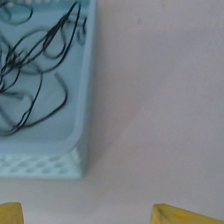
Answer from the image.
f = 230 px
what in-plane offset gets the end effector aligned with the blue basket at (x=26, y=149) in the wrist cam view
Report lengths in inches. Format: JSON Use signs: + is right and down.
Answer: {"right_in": -1.4, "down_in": -0.1}
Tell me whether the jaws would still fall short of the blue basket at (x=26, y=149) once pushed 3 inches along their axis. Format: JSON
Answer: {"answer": false}
